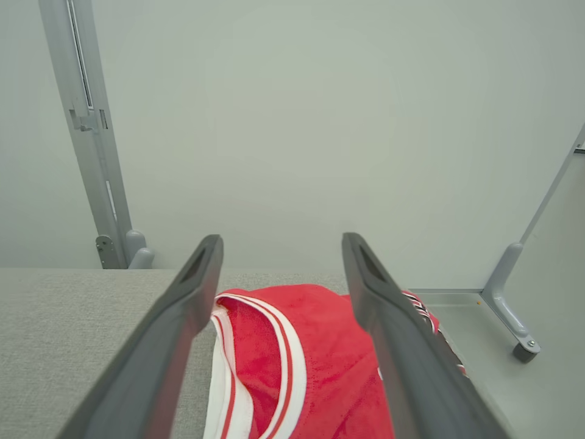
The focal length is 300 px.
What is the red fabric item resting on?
The red fabric item is on a grey speckled surface.
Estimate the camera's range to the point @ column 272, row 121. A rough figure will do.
around 516mm
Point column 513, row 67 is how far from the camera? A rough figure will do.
around 543mm
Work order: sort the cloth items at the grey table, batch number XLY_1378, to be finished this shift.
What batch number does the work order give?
XLY_1378
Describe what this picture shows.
Two dark gripper fingers point toward a crumpled red cloth item with white stripes on a grey surface, with pale panels and grey metal supports behind it.
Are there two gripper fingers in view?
Yes, there are two.
